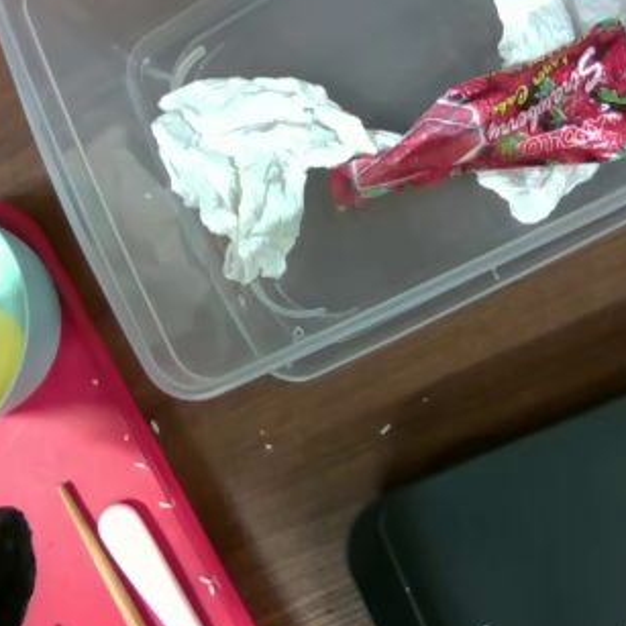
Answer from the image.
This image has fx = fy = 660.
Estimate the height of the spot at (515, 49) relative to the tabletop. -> 0.022 m
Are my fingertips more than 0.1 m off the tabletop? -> Yes
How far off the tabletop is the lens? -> 0.311 m
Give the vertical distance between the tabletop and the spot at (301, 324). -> 0.000 m
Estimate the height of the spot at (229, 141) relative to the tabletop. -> 0.028 m
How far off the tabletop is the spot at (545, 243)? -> 0.000 m
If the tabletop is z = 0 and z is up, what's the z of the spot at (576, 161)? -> 0.029 m
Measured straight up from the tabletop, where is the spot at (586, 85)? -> 0.036 m
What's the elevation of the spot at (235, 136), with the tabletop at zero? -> 0.028 m
